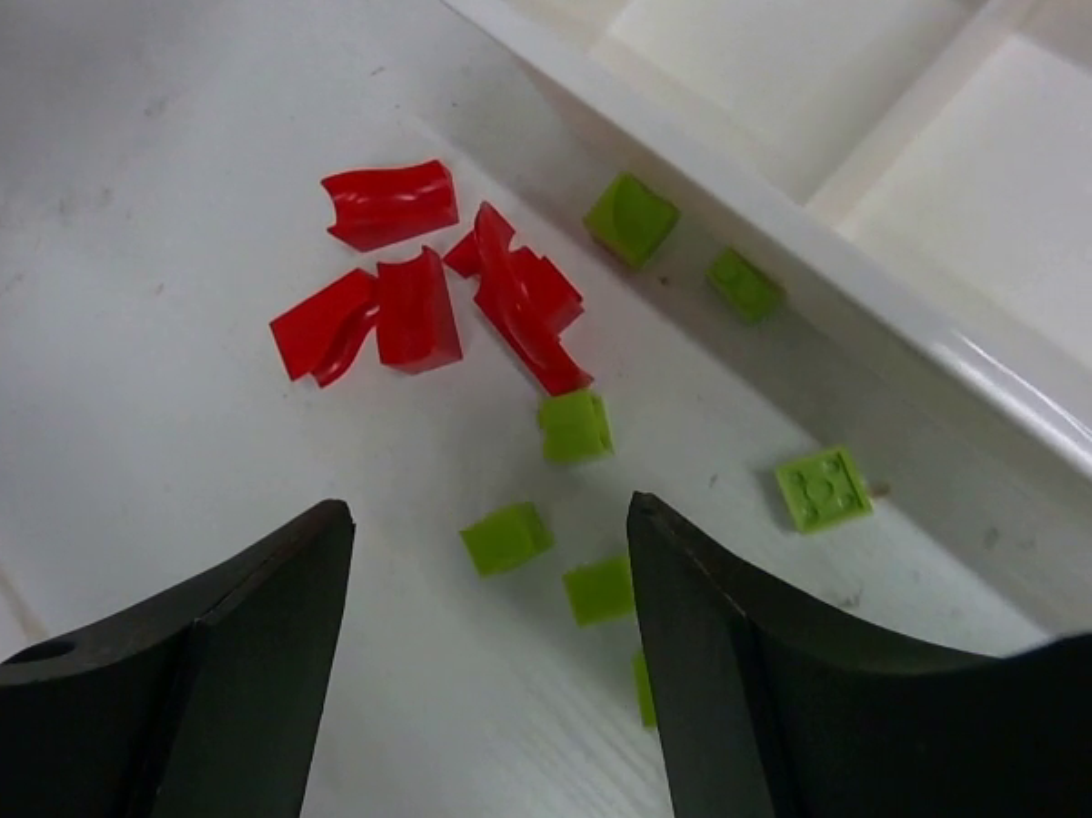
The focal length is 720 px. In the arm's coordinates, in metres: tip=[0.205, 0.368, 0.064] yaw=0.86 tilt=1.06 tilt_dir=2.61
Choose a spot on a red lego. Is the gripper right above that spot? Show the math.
Red lego: pixel (415, 319)
Spot straight below the gripper: (527, 515)
Error right in the image: about -0.029 m
Error up in the image: about 0.052 m
Image right, in the arm's axes = (cos(yaw), sin(yaw)) = (cos(0.86), sin(0.86)) = (0.652, 0.758)
Image up, in the arm's axes = (-sin(yaw), cos(yaw)) = (-0.758, 0.652)
Move = error right * image right + error up * image up = -0.029 * (0.652, 0.758) + 0.052 * (-0.758, 0.652) = (-0.058, 0.012) m
Target = tip + move = (0.205, 0.368) + (-0.058, 0.012) = (0.147, 0.380) m
Length of the move = sqrt((-0.058)^2 + 0.012^2) = 0.059 m
Lined up (within 0.02 m)? 0.059 >= 0.02, so no
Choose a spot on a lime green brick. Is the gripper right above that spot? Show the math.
Lime green brick: pixel (513, 533)
Spot straight below the gripper: (527, 515)
Error right in the image: about -0.003 m
Error up in the image: about -0.004 m
Image right, in the arm's axes = (cos(yaw), sin(yaw)) = (cos(0.86), sin(0.86)) = (0.652, 0.758)
Image up, in the arm's axes = (-sin(yaw), cos(yaw)) = (-0.758, 0.652)
Move = error right * image right + error up * image up = -0.003 * (0.652, 0.758) + (-0.004) * (-0.758, 0.652) = (0.001, -0.005) m
Target = tip + move = (0.205, 0.368) + (0.001, -0.005) = (0.206, 0.363) m
Length of the move = sqrt(0.001^2 + (-0.005)^2) = 0.005 m
Lined up (within 0.02 m)? 0.005 < 0.02, so yes
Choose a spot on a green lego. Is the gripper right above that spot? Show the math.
Green lego: pixel (823, 488)
Spot straight below the gripper: (527, 515)
Error right in the image: about 0.067 m
Error up in the image: about 0.005 m
Image right, in the arm's axes = (cos(yaw), sin(yaw)) = (cos(0.86), sin(0.86)) = (0.652, 0.758)
Image up, in the arm's axes = (-sin(yaw), cos(yaw)) = (-0.758, 0.652)
Move = error right * image right + error up * image up = 0.067 * (0.652, 0.758) + 0.005 * (-0.758, 0.652) = (0.040, 0.054) m
Target = tip + move = (0.205, 0.368) + (0.040, 0.054) = (0.245, 0.422) m
Length of the move = sqrt(0.040^2 + 0.054^2) = 0.067 m
Lined up (within 0.02 m)? 0.067 >= 0.02, so no
